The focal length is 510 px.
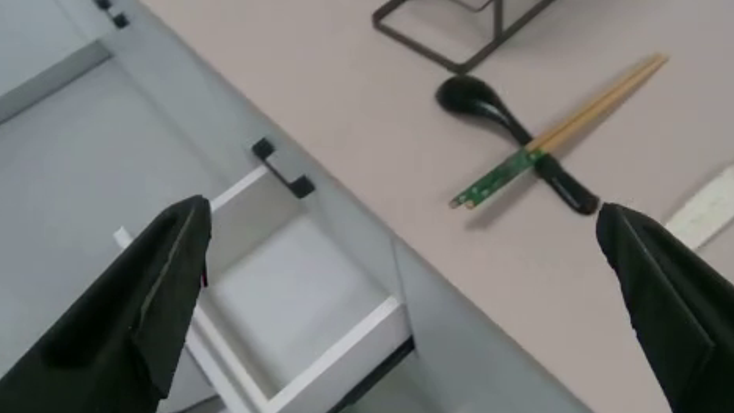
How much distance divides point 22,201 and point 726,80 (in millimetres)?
1688

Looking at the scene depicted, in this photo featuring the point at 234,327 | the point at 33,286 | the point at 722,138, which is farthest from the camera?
the point at 33,286

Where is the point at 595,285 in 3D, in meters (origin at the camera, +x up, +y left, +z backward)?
(-0.057, -0.163, -0.364)

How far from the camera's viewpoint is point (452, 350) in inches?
20.21

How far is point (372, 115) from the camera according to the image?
47.2 centimetres

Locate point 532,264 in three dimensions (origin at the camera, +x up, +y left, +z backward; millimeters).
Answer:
(-43, -122, -376)

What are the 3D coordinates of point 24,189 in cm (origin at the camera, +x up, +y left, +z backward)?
(5.0, 101.7, -151.7)

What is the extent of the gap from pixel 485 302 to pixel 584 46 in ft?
0.97

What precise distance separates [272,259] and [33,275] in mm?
895

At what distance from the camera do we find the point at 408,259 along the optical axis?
1.366 ft

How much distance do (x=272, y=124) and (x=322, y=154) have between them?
0.07m

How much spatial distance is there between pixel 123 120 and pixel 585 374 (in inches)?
62.01

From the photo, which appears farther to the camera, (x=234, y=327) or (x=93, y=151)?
(x=93, y=151)

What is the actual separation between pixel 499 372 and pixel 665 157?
0.745ft

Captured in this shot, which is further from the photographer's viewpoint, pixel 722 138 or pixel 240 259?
pixel 240 259

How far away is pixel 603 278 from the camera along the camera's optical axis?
36.5 cm

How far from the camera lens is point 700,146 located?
0.43m

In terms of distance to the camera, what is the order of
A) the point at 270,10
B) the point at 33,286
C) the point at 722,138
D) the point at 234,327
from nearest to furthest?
the point at 722,138 < the point at 270,10 < the point at 234,327 < the point at 33,286

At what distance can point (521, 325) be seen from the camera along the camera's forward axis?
350 millimetres

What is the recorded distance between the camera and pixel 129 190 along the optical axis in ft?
4.71

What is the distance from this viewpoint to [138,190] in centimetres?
142.8

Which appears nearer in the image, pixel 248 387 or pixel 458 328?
pixel 458 328

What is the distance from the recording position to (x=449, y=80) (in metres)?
0.46
